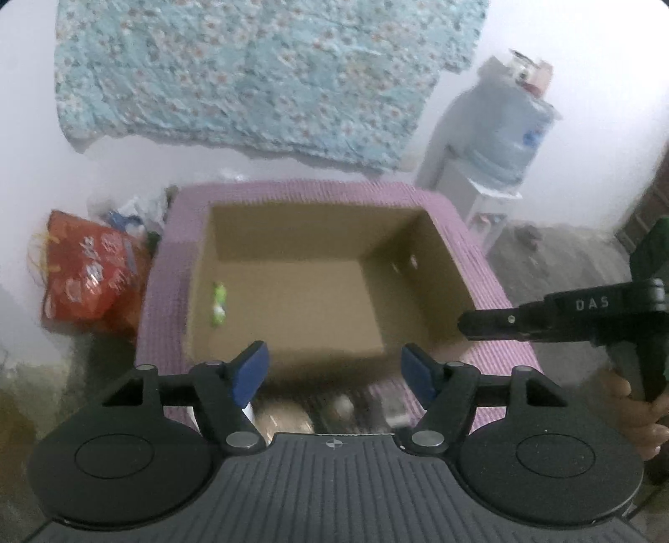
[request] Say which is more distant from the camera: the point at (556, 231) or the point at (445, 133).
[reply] point at (556, 231)
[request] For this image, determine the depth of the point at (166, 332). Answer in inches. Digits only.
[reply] 13.7
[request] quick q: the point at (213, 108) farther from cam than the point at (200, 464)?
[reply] Yep
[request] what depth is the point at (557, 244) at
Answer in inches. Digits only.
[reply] 60.8
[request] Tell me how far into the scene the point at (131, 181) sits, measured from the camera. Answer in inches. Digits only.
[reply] 35.8
